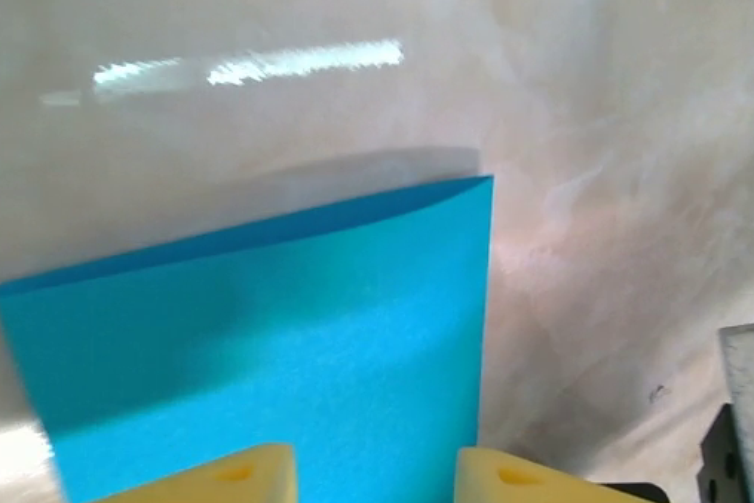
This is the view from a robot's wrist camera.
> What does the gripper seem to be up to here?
It seems to be handling or folding a sheet of paper.
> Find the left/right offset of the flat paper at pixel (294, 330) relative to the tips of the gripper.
Left by 1.6 cm.
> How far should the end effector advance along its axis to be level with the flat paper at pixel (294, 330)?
2.7 cm.
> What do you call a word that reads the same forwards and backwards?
A palindrome
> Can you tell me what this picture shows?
A folded sheet of paper lies on a shiny, marbled surface, with two gripper fingers at the bottom edge and part of a grey and black object at the right.
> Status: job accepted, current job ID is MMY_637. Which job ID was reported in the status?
The reported job ID is MMY_637.
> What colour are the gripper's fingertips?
Pale yellow
